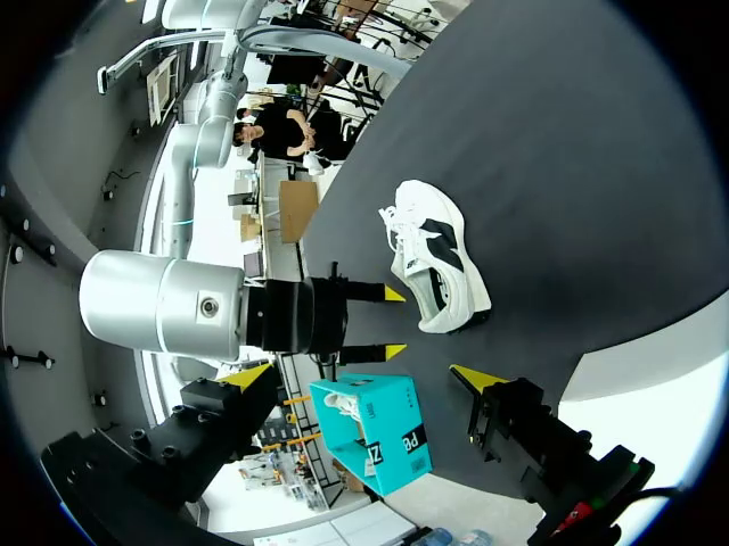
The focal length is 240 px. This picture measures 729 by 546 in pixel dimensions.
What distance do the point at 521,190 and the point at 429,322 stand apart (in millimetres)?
241

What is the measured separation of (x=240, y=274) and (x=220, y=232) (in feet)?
12.16

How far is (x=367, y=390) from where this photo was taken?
0.49 meters

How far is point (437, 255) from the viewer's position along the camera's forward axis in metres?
0.34

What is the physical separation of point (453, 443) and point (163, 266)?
590 millimetres

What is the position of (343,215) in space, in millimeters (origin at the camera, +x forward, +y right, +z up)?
(772, -62, 208)

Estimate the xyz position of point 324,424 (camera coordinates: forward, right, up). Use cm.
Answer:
(75.4, -13.9, -53.3)

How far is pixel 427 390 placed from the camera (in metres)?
0.49

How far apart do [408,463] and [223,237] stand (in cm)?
371.4

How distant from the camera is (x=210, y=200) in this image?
3.24m

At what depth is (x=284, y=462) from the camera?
252.3cm

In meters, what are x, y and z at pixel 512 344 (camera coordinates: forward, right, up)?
(0.314, 0.234, -0.102)

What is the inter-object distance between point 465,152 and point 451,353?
0.37 metres

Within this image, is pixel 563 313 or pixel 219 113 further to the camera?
pixel 219 113

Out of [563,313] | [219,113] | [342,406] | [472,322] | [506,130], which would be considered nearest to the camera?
[563,313]

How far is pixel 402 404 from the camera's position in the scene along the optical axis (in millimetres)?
498

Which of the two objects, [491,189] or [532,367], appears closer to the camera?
[532,367]

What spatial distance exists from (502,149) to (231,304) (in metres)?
0.41

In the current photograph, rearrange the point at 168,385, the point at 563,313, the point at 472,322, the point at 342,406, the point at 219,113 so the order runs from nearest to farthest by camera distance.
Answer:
1. the point at 563,313
2. the point at 472,322
3. the point at 219,113
4. the point at 342,406
5. the point at 168,385

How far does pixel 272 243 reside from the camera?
3538 mm

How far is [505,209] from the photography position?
309 millimetres

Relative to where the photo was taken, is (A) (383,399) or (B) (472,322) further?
(A) (383,399)

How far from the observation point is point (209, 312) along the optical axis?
0.17 meters
